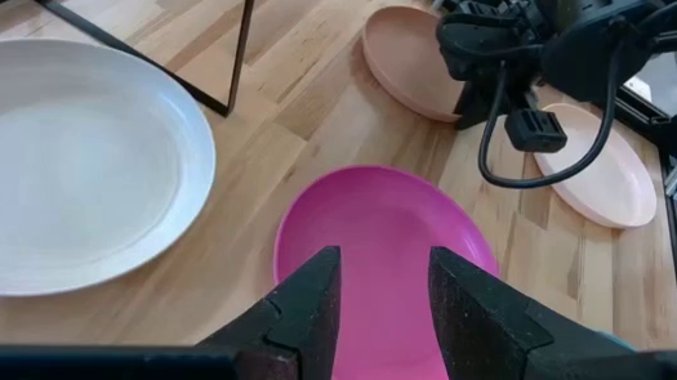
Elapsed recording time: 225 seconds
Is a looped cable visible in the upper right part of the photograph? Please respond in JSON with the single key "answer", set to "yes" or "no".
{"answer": "yes"}

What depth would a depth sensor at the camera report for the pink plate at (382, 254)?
Looks like 354 millimeters.

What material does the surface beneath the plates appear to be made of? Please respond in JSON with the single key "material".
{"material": "wood"}

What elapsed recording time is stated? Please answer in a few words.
225 seconds

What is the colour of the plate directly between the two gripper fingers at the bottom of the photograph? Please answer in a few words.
Bright pink

